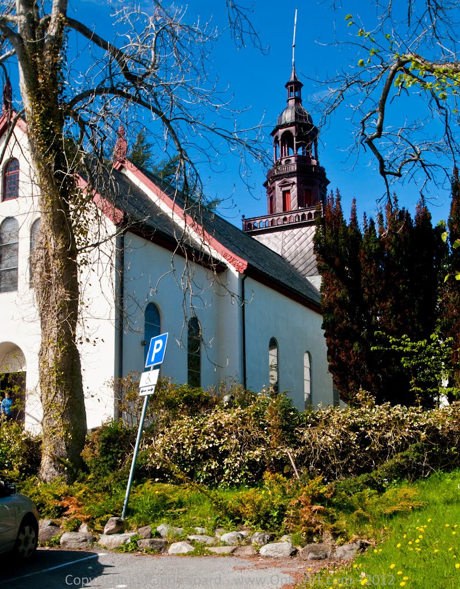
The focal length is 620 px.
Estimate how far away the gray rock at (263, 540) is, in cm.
787.1
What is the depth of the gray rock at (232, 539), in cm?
800.0
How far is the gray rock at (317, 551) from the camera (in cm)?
730.9
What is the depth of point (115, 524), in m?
8.625
